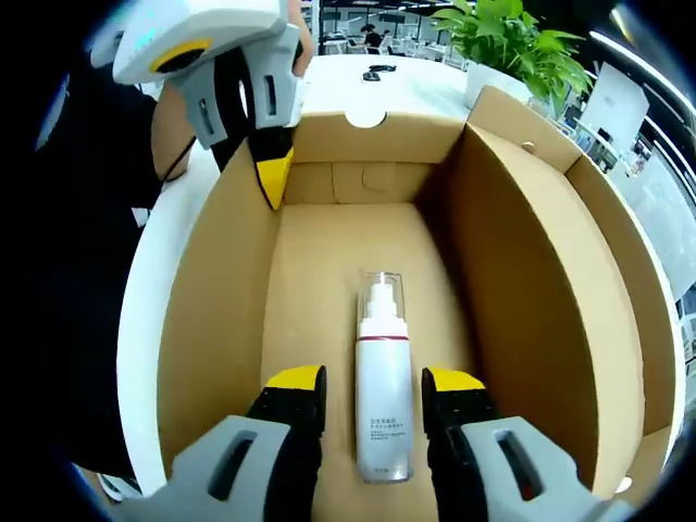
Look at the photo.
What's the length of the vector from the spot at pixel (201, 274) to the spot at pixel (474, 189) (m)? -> 0.17 metres
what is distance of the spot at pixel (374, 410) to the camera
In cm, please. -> 10 centimetres
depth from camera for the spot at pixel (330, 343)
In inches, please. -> 6 inches
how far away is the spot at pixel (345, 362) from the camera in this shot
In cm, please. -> 14 centimetres
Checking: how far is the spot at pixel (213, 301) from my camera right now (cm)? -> 9 centimetres
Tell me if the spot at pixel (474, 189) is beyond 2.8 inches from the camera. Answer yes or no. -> Yes
